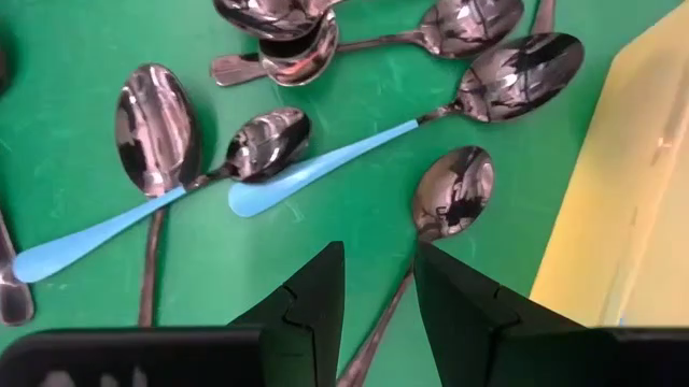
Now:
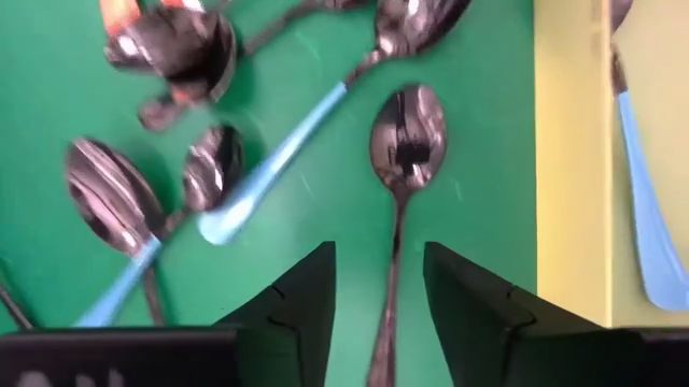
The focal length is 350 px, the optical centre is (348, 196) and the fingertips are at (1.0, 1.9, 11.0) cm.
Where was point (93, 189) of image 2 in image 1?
[147, 120]
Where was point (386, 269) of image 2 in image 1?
[386, 299]
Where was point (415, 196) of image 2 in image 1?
[436, 241]
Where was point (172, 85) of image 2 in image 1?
[261, 50]
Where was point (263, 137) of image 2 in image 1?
[324, 135]
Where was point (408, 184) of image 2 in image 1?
[442, 231]
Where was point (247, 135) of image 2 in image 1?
[314, 128]
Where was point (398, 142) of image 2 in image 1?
[452, 192]
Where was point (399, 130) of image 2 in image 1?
[458, 182]
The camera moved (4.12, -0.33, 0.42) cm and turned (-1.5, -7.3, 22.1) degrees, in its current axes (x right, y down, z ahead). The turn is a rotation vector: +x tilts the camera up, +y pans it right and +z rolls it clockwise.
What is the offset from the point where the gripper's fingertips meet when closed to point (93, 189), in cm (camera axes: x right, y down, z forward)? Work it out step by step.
In image 1: (147, 120)
Lens distortion: small
Corrected for the turn = (147, 120) rotated by (1.5, 7.3, -22.1) degrees = (187, 184)
Parallax in x = 187 − 93 = 94 px
Pixels from centre = 187 − 348 = -161 px
Depth = (focal length × move right − pixels from centre × move ahead) ÷ parallax = (350 × 4.12 − (-161) × 0.42) ÷ 94 = (1442 − (-67.62)) ÷ 94 = 1509.62 ÷ 94 = 16.1 cm
Right of the camera ≈ -11.9 cm
Down from the camera ≈ -0.3 cm
Offset = (right, down, depth) − fingertips = (-11.9, -0.3, 16.1) − (1.0, 1.9, 11.0) = (-12.9, -2.2, 5.1) cm
Would closing now pinch that exact spot? no
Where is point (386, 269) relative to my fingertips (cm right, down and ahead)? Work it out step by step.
In image 1: (386, 299)
Lens distortion: small
Corrected for the turn = (386, 299) rotated by (1.5, 7.3, -22.1) degrees = (466, 261)
Parallax in x = 466 − 386 = 80 px
Pixels from centre = 466 − 348 = 118 px
Depth = (focal length × move right − pixels from centre × move ahead) ÷ parallax = (350 × 4.12 − 118 × 0.42) ÷ 80 = (1442 − 49.56) ÷ 80 = 1392.44 ÷ 80 = 17.4 cm
Right of the camera = (x − centre x) × depth ÷ focal length = (386 − 348) × 17.4 ÷ 350 = 1.9 cm
Down from the camera = (y − centre y) × depth ÷ focal length = (269 − 196) × 17.4 ÷ 350 = 3.6 cm
Offset = (right, down, depth) − fingertips = (1.9, 3.6, 17.4) − (1.0, 1.9, 11.0) = (0.9, 1.7, 6.4) cm
Would closing now pinch that exact spot? no
